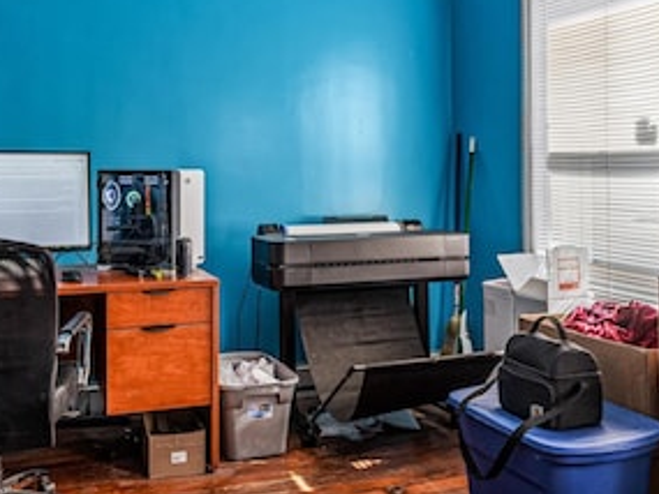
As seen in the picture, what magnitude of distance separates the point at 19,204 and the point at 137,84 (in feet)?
2.95

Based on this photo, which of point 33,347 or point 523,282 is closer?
point 33,347

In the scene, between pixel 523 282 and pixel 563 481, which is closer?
pixel 563 481

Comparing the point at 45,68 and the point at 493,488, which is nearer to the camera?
the point at 493,488

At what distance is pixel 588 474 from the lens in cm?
231

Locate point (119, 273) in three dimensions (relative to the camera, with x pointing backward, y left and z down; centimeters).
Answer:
(-307, 92, 11)

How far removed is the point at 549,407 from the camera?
2.33 m

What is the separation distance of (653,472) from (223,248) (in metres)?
2.10

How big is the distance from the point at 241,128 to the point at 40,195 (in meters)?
1.15

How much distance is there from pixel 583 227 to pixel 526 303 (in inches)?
18.8

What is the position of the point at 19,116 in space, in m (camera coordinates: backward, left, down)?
(-3.26, 1.49, -0.62)

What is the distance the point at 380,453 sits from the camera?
329 centimetres

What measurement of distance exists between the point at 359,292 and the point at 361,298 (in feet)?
0.12

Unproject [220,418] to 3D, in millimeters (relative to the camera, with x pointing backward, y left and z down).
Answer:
(-3118, 474, 716)

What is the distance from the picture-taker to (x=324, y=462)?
10.4ft

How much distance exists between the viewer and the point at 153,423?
3128 millimetres

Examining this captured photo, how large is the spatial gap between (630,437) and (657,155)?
1.27 m

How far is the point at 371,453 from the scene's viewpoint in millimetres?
3284

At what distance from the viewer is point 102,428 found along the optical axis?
344 cm

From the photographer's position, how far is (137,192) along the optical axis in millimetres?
3145

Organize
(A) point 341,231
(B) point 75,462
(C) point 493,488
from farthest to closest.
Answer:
(A) point 341,231 → (B) point 75,462 → (C) point 493,488

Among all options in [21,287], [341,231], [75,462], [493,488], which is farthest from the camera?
[341,231]

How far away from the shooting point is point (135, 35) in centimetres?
345
